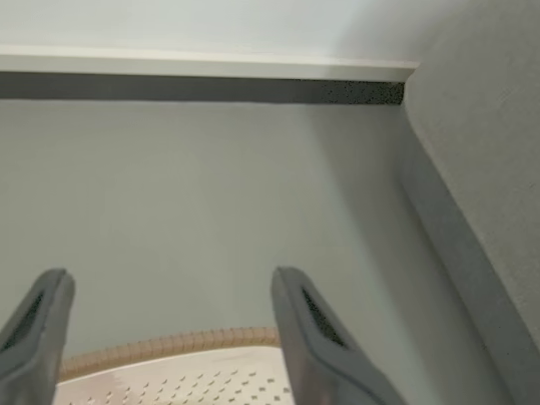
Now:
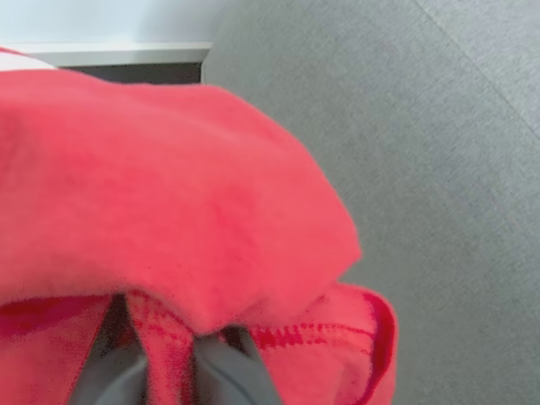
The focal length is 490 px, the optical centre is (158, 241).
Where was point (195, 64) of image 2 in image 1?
[395, 83]
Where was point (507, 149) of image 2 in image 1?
out of view
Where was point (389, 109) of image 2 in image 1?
out of view
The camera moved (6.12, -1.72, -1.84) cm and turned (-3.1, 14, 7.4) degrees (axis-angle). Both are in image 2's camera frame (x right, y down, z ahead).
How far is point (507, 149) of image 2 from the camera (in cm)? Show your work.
Same point in image 1: out of view, so can't triangulate
Estimated depth ≈ 33.3 cm
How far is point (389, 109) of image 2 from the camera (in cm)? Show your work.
Same point in image 1: out of view, so can't triangulate
Estimated depth ≈ 38.4 cm
